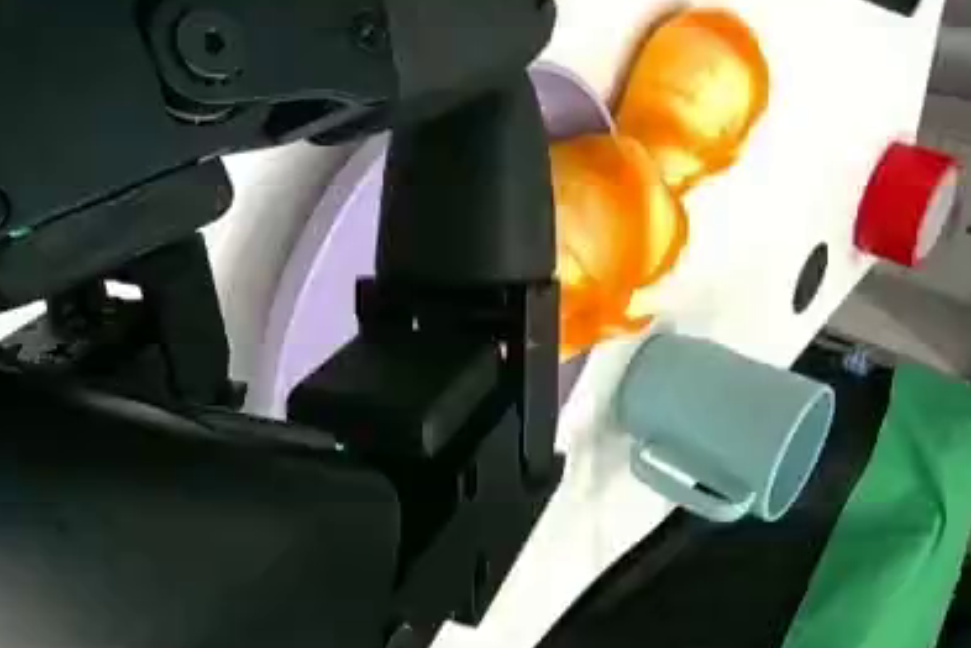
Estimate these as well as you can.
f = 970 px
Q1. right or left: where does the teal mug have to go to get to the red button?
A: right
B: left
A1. A

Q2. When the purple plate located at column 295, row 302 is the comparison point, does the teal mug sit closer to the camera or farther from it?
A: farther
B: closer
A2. A

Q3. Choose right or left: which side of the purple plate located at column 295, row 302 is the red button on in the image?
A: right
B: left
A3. A

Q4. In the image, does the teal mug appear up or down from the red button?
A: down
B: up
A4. A

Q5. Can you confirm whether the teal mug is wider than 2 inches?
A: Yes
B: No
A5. A

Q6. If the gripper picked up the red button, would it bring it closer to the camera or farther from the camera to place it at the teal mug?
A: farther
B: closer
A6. B

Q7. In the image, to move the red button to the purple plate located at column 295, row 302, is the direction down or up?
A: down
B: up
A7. A

